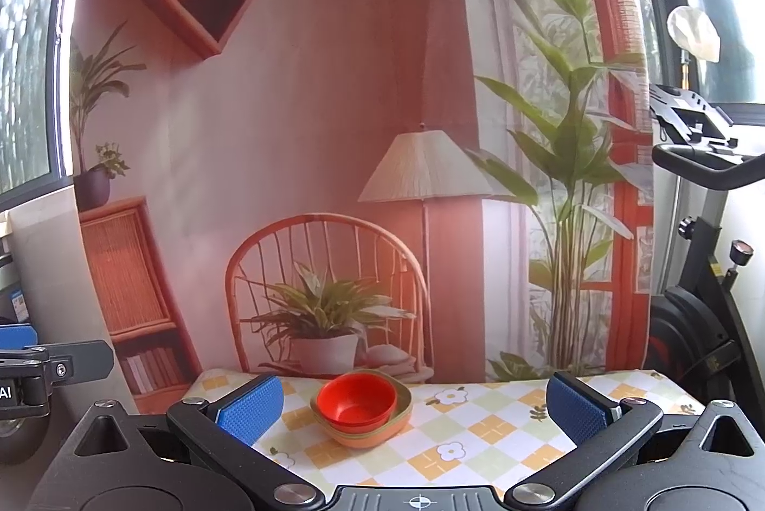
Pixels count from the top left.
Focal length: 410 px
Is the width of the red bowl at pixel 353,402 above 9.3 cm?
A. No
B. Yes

B.

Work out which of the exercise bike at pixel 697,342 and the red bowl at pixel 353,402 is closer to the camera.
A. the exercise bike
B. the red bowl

B.

